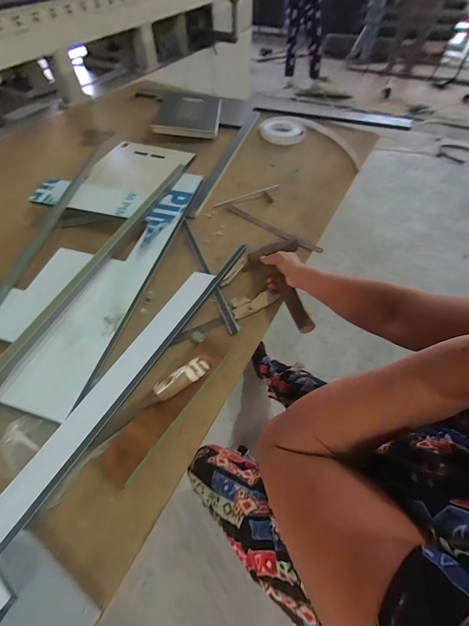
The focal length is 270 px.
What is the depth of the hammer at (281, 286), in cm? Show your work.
Opposite edges: (282, 240), (301, 333)
True size parallel to the image plane ≈ 21.3 cm
Apparent size = √((301 - 282)² + (333 - 240)²) = 95 px
Distance from the camera = focal length × true size / apparent size = 270 × 21.3 / 95 = 60.5 cm
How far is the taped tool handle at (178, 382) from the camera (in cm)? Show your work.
Opposite edges: (154, 396), (206, 362)
True size parallel to the image plane ≈ 10.4 cm
Apparent size = √((206 - 154)² + (396 - 362)²) = 62 px
Distance from the camera = focal length × true size / apparent size = 270 × 10.4 / 62 = 45.3 cm
